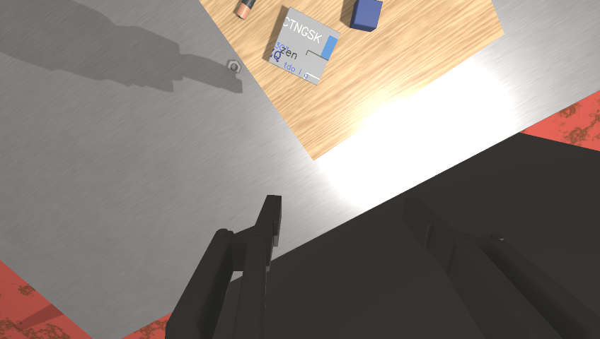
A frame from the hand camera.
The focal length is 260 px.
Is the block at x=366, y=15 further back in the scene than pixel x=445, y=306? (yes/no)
no
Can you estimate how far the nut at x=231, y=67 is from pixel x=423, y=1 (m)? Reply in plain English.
The segment joining pixel x=423, y=1 and the nut at x=231, y=67 has a length of 0.277 m.
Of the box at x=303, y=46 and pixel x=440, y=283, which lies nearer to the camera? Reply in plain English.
Between the box at x=303, y=46 and pixel x=440, y=283, the one more in the foreground is the box at x=303, y=46.
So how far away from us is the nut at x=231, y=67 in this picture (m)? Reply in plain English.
The photo places the nut at x=231, y=67 at a depth of 0.372 m.
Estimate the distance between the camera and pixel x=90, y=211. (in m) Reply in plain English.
The depth of pixel x=90, y=211 is 0.445 m.
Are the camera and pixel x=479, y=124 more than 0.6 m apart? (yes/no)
no
